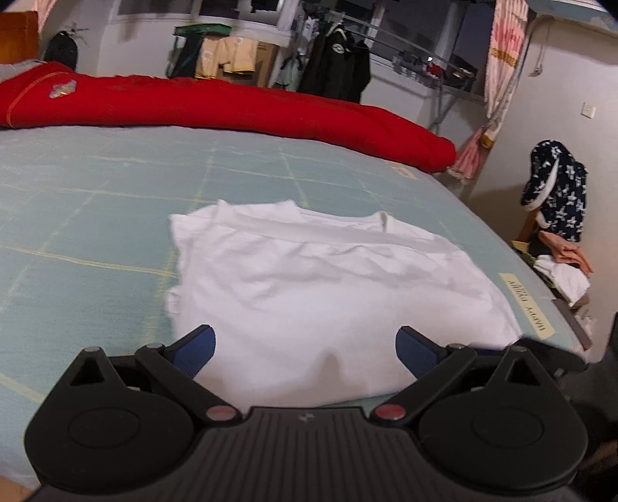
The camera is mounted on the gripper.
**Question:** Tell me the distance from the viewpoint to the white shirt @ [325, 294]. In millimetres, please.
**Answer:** 256

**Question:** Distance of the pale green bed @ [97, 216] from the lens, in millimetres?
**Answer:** 258

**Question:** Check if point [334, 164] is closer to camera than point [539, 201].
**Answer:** Yes.

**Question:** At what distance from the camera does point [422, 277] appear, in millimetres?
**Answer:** 324

